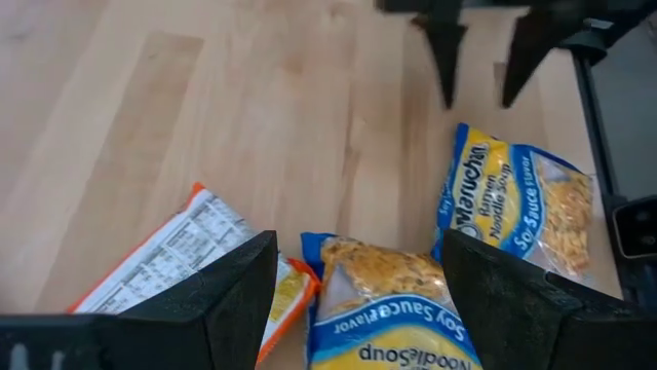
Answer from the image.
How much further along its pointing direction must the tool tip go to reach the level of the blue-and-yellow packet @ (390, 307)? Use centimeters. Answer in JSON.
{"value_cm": 5.7}
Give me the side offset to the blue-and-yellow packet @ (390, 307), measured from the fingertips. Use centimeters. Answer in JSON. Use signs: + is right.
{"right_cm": 2.3}
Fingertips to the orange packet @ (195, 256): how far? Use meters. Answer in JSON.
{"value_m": 0.131}
